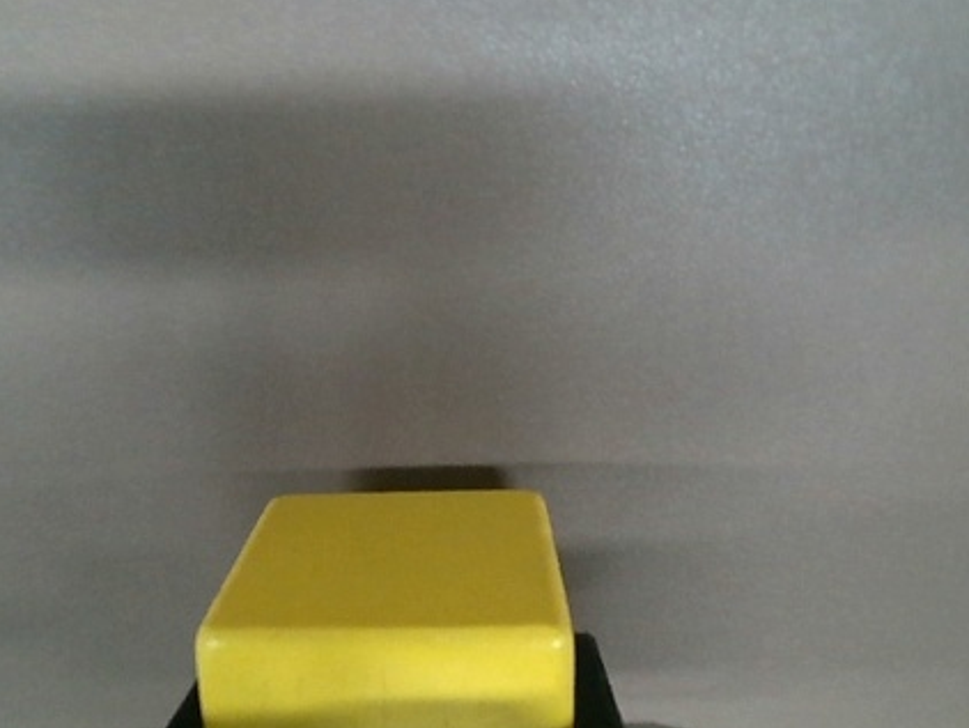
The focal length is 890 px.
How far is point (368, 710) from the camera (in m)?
0.12
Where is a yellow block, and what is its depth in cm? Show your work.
Location: (384, 644)
Opposite edges: (200, 696), (572, 696)
Apparent size = 572 - 200 = 372 px
True size ≈ 5.0 cm
Distance = focal length × true size / apparent size = 890 × 5.0 / 372 = 12.0 cm
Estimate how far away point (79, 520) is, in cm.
17.6
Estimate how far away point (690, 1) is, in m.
0.15
